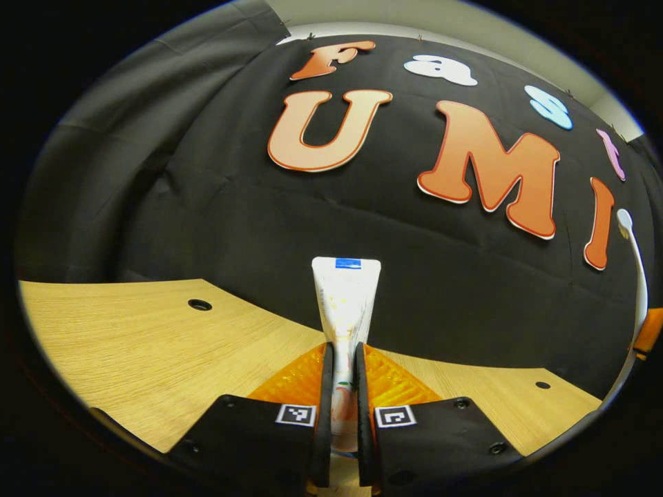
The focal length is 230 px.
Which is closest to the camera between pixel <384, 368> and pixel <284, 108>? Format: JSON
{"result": "pixel <384, 368>"}
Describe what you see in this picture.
A gripper with orange fingers holds a white tube above a light wooden surface, in front of a black cloth backdrop with colorful letters reading 'Fast UMI'.
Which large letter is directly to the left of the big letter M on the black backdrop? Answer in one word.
U
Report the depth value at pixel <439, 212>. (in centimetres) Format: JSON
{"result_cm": 47.8}
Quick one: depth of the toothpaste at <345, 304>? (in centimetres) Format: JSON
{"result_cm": 14.2}
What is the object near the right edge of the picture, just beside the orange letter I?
It looks like a white toothbrush.
